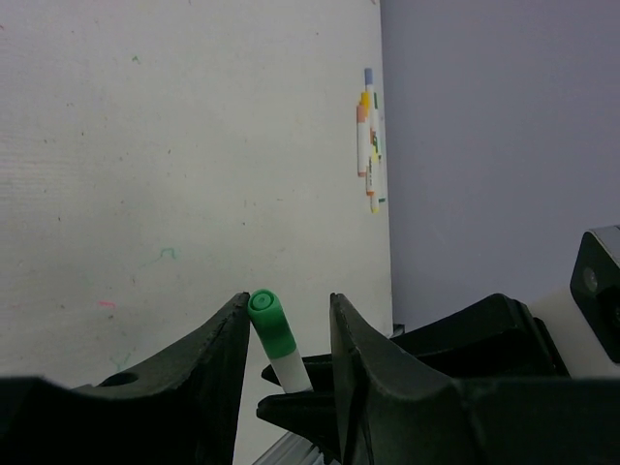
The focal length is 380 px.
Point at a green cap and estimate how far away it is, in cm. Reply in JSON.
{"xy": [265, 312], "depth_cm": 13.4}
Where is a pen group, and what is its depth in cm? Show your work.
Pixel: (371, 154)
Edges: (369, 68), (372, 211)
Span in the image = √((372 - 369)² + (211 - 68)²) = 143 px
Physical span ≈ 26.4 cm
Distance from the camera = focal length · physical span / span in the image = 380 · 26.4 / 143 = 70.2 cm
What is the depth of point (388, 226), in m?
0.79
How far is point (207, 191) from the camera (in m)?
0.34
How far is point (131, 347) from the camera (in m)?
0.27
